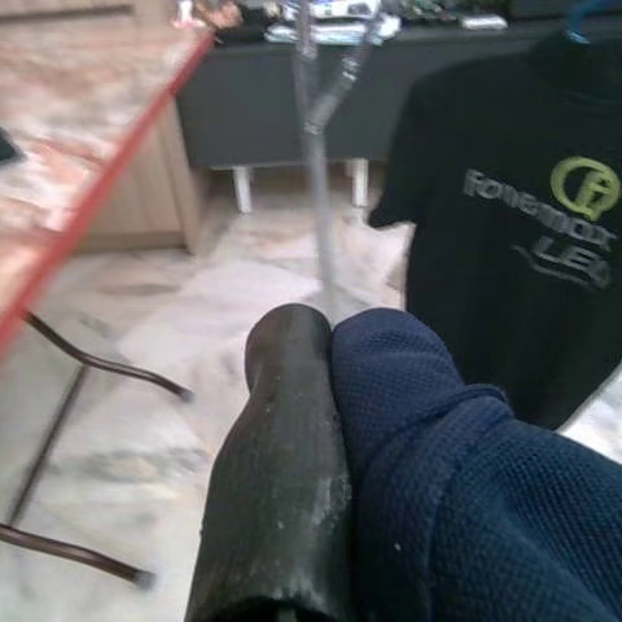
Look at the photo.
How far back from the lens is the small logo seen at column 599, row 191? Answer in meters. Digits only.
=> 0.547
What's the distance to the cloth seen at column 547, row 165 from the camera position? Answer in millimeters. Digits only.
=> 577
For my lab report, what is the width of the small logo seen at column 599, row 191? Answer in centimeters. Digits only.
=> 7.2
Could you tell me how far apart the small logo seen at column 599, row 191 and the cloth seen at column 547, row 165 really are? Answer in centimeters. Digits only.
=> 6.2
